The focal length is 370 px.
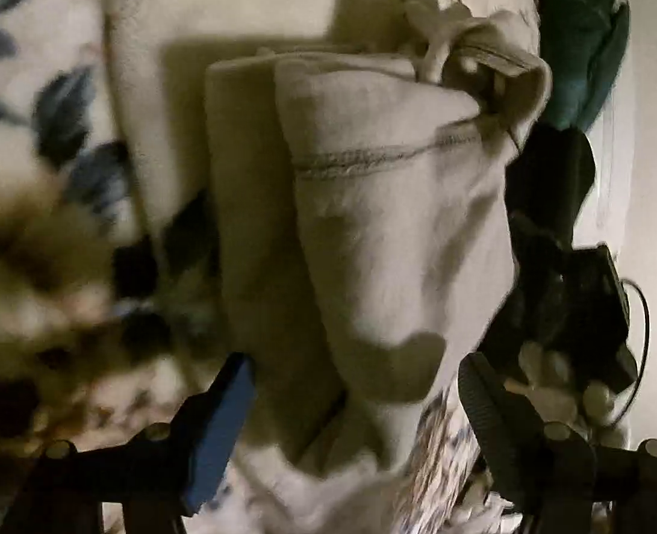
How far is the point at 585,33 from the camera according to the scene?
70.0 centimetres

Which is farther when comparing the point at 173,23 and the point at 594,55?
the point at 594,55

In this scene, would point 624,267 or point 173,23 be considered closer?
point 173,23

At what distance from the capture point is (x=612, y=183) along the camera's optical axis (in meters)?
1.307

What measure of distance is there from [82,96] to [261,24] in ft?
0.258

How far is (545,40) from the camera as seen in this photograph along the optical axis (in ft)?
2.471

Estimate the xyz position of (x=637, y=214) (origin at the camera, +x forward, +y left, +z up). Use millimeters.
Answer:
(1290, -1466, 245)

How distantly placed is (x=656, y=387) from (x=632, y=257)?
37.46 inches

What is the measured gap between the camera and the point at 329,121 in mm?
101

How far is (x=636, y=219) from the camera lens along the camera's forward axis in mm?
1301

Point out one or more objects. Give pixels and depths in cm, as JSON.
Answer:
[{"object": "folded cream garment", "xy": [376, 236], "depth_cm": 11.5}]

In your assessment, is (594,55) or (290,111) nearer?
(290,111)

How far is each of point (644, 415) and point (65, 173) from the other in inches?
110.18

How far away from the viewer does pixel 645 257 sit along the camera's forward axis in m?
1.343

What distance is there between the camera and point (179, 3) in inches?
3.80

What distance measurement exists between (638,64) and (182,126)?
1839 millimetres

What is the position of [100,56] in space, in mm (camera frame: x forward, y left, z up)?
(84, 71, 64)

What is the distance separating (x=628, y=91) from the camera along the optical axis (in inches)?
42.47
